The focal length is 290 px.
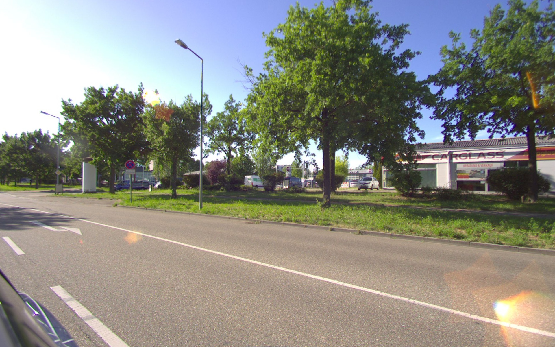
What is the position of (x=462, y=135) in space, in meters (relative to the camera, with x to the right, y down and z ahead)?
(10.30, -1.95, 15.66)

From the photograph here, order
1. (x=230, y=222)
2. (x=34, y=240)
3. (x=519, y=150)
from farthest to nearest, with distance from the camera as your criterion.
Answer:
(x=519, y=150)
(x=230, y=222)
(x=34, y=240)

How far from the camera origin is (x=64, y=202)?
78.4 ft

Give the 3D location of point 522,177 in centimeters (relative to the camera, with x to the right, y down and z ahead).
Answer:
(1332, 27, 1541)

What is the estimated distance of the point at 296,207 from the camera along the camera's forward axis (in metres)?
15.0

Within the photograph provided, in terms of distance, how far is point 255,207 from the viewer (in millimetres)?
16153

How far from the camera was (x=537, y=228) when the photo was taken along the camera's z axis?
8.10m

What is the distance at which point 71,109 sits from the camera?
83.8ft

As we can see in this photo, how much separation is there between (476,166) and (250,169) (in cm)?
4148

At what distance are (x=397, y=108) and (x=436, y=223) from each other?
3.93 meters

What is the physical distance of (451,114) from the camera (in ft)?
56.0

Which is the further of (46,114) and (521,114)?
(46,114)

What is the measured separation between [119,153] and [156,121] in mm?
8182

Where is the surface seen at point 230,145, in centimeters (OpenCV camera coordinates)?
(-448, -277, 3023)

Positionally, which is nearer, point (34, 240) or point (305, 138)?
point (34, 240)

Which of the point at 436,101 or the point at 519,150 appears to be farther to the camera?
the point at 519,150

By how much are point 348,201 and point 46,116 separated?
32.2 metres

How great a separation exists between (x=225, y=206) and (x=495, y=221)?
506 inches

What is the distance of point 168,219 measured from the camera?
13152mm

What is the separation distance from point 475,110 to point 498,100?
100 centimetres

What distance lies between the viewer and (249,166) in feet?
198

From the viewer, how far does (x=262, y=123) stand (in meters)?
12.6

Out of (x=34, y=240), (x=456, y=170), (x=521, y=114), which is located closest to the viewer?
(x=34, y=240)
